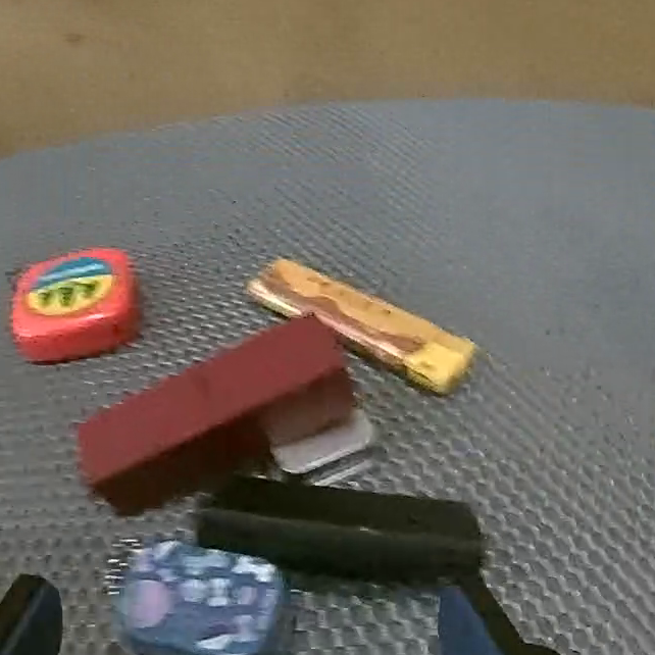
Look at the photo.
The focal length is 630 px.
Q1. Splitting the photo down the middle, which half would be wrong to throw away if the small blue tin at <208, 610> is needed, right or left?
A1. left

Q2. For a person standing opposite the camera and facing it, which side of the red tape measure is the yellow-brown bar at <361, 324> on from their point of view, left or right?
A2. left

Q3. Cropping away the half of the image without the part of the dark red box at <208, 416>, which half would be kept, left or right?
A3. left

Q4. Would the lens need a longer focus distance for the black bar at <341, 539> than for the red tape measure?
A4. no

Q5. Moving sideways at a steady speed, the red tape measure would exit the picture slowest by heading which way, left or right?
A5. right

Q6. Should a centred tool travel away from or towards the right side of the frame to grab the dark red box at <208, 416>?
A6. away from

